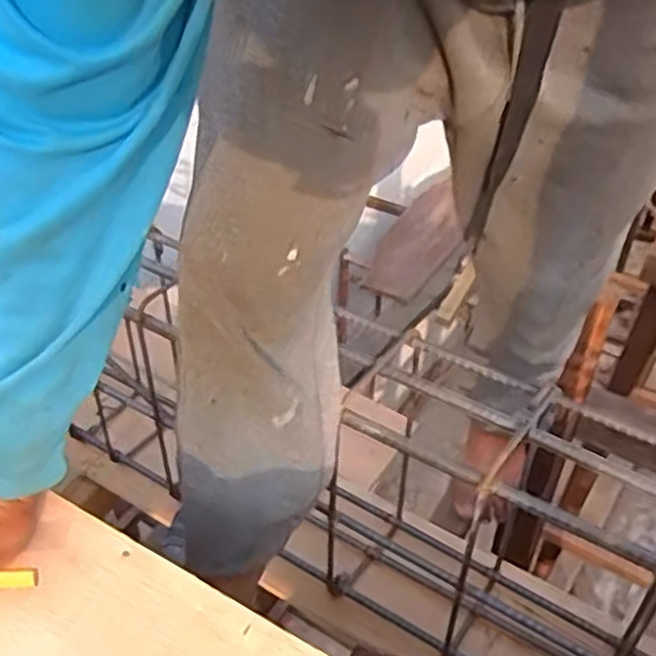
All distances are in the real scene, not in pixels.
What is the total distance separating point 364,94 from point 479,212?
0.22 metres

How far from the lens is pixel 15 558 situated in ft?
1.54

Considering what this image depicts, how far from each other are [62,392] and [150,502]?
68.8 centimetres

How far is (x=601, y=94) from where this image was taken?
2.006 ft

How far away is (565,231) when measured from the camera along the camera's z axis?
0.70 meters

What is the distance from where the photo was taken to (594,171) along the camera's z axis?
0.66 metres

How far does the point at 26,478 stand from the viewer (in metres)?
0.46

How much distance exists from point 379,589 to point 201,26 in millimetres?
776

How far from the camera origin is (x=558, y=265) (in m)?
0.72

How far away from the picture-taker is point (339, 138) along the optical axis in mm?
499

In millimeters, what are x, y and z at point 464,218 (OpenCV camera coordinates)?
(125, -100, 736)

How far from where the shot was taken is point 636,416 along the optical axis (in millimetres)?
1171

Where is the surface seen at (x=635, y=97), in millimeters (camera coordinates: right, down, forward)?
(234, -176, 622)

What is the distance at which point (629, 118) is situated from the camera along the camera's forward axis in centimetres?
63.0

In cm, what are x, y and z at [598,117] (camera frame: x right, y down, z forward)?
(20.7, -16.2, 62.3)

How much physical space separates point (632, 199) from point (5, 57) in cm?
55.0

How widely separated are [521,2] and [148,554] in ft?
1.48

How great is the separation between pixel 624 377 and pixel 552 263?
1.20 meters
